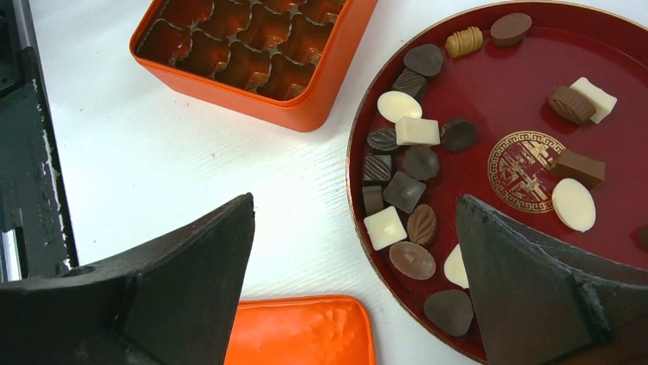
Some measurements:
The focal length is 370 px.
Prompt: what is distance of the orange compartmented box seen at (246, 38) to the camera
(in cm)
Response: 34.4 cm

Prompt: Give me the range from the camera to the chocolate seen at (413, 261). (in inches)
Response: 11.0 in

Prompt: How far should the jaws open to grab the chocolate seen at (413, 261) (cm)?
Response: 2.4 cm

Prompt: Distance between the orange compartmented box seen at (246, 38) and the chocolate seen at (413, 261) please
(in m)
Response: 0.247 m

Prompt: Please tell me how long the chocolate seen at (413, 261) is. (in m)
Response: 0.037 m

